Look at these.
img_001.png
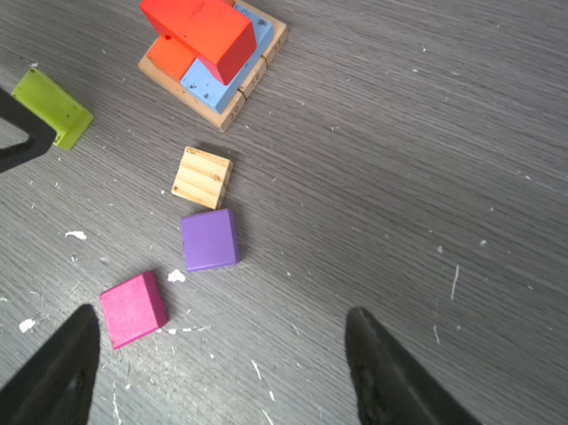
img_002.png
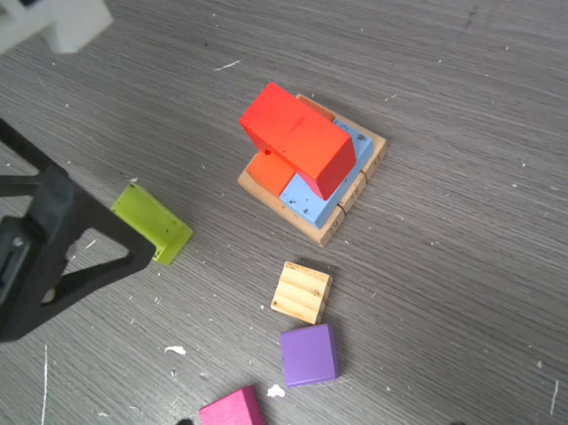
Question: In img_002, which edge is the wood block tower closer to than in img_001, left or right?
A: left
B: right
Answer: B

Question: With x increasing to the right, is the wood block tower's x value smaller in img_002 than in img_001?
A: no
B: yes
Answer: A

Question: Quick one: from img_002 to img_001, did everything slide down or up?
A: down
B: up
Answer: B

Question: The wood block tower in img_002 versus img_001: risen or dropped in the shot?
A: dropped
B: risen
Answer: A

